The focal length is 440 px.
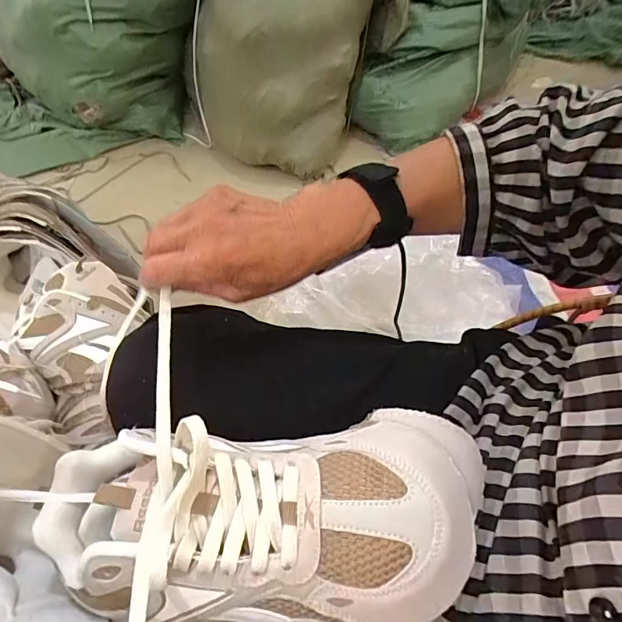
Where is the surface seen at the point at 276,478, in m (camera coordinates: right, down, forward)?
(-0.019, 0.090, 0.240)

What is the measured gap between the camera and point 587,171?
0.290 metres

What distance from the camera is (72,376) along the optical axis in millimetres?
430

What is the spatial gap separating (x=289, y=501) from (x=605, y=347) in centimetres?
18.5

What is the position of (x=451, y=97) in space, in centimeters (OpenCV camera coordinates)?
(34.8, -53.7, 113.3)

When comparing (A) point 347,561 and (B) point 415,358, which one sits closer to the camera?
(A) point 347,561

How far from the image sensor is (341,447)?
25.4 centimetres

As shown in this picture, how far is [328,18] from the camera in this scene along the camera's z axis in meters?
0.943

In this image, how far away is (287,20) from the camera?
91.5 centimetres

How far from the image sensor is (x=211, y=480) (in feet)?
0.809

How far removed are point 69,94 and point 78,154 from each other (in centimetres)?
16.6

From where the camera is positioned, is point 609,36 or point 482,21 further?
point 609,36

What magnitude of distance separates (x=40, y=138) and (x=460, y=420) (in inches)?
53.44

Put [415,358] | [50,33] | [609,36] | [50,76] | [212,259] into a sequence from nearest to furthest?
[212,259]
[415,358]
[50,33]
[50,76]
[609,36]

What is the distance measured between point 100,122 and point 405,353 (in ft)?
3.822

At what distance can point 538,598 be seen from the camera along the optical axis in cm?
23.5

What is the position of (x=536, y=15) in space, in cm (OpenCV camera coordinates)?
(66.4, -88.3, 135.9)

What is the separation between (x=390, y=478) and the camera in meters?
0.233

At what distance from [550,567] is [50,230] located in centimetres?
62.2

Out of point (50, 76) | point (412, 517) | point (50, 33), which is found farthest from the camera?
point (50, 76)

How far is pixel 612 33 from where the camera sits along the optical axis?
4.626ft

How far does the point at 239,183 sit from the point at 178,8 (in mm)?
448
